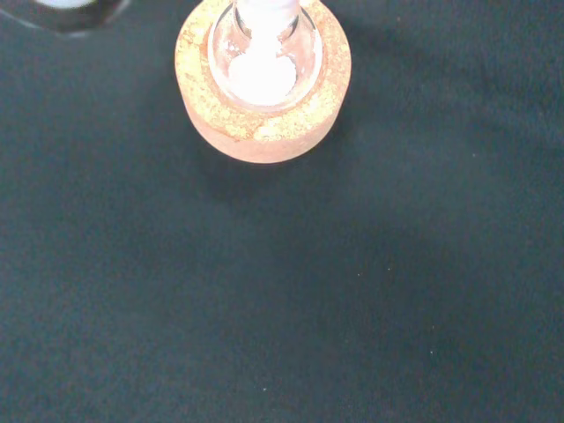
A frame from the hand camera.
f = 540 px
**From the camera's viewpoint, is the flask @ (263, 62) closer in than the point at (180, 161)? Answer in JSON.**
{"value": true}

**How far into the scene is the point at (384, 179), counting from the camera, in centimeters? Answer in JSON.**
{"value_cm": 26.2}

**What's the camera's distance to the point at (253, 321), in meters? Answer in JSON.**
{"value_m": 0.243}

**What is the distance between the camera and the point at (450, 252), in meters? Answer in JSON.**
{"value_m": 0.257}

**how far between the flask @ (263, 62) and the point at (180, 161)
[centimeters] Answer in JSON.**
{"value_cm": 6.5}

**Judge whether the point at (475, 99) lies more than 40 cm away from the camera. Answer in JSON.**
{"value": false}

